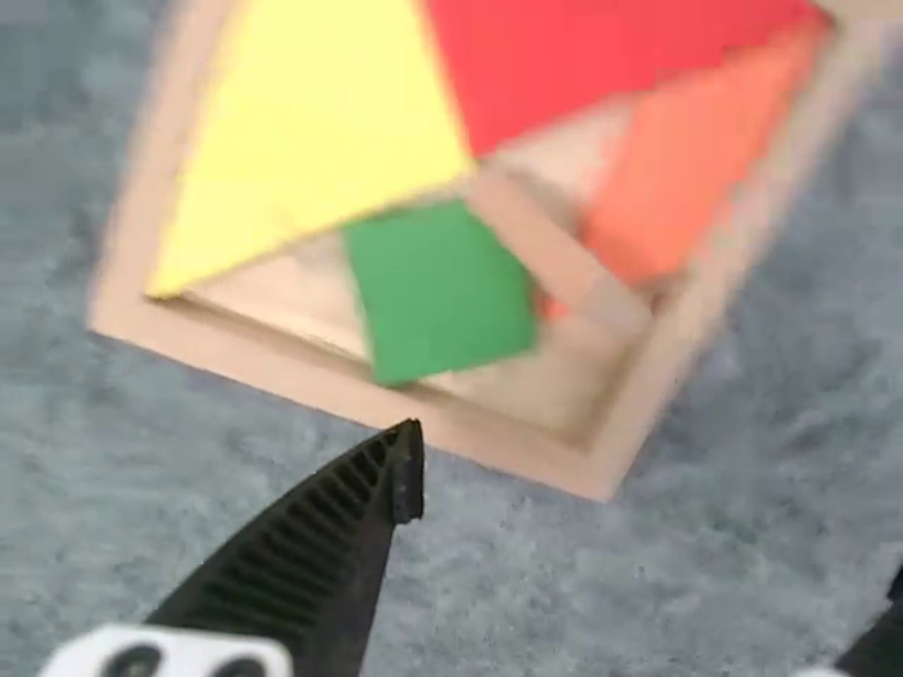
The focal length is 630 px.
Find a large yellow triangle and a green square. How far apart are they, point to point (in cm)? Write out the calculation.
Large yellow triangle: pixel (328, 126), depth ≈ 12.1 cm
Green square: pixel (446, 302), depth ≈ 13.3 cm
Offset in the image plane ≈ 3.9 cm
Depth offset = 13.3 − 12.1 = 1.2 cm
Straight-line distance = √(offset in the image plane² + depth offset²) = √(3.9² + 1.2²) = 4.1 cm
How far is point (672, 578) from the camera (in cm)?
17.1
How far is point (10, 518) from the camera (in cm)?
15.4
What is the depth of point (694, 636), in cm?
17.9
